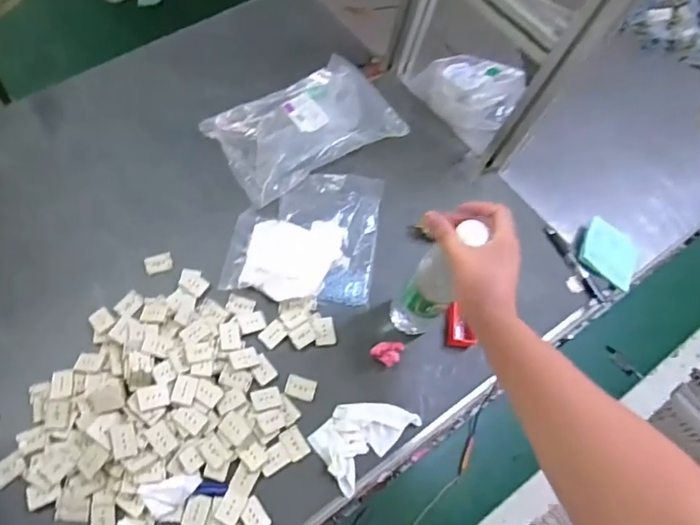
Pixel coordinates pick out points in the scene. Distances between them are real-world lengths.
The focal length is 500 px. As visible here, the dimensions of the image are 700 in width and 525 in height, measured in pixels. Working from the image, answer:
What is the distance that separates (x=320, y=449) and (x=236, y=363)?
14.9 centimetres

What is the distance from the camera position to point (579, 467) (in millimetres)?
378

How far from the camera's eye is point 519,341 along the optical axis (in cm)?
44.3

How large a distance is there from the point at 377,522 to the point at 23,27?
180.3 centimetres

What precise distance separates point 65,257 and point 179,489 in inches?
14.18

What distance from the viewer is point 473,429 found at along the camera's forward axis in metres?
0.678

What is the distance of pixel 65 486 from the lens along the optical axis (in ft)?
1.725

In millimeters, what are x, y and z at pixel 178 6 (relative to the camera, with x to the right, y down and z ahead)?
(-696, -1027, 1963)

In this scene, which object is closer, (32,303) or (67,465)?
(67,465)

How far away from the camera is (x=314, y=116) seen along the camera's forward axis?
29.91 inches

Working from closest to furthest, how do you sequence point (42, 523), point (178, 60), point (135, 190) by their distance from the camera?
point (42, 523)
point (135, 190)
point (178, 60)

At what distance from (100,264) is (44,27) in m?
1.410

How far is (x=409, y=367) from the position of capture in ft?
2.224

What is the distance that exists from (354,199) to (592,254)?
0.345 m

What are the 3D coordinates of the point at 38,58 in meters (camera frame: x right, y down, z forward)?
(-1.075, -0.704, 1.598)

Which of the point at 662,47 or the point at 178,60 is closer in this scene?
the point at 178,60

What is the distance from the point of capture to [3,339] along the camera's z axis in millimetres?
587

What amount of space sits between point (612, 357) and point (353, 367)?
36.6cm

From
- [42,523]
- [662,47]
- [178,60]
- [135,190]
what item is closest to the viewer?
[42,523]

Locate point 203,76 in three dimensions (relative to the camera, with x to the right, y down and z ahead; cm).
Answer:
(-26.9, -33.6, 88.7)

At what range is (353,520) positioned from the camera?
2.018ft

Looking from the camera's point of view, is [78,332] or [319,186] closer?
[78,332]

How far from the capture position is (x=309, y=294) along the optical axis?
68.5 centimetres
